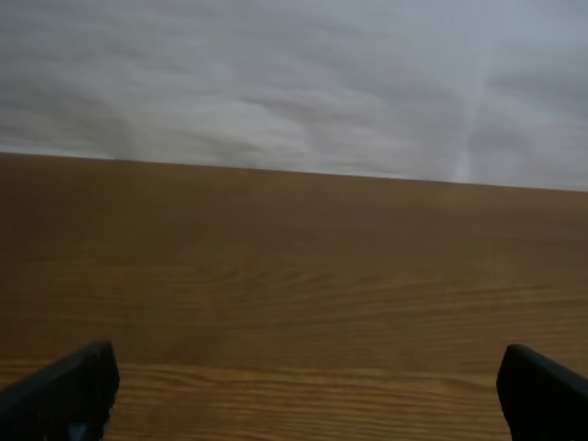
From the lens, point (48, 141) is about 64.3 cm away.
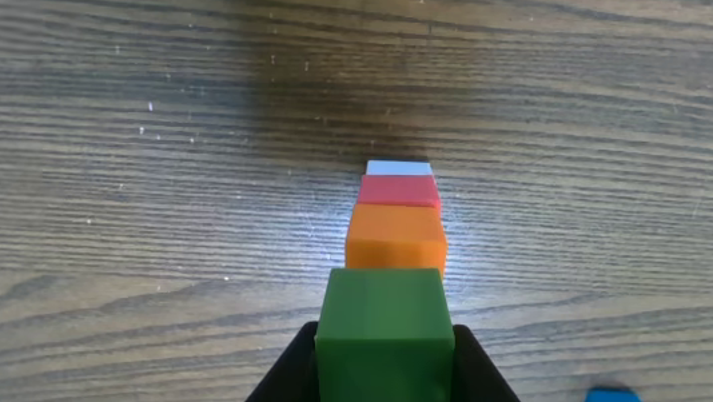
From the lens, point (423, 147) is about 17.9 cm away.
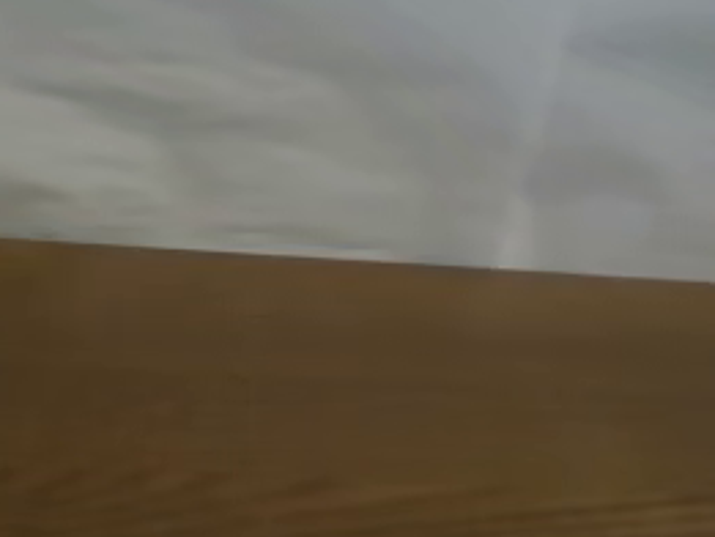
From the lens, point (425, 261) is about 69.2 cm away.
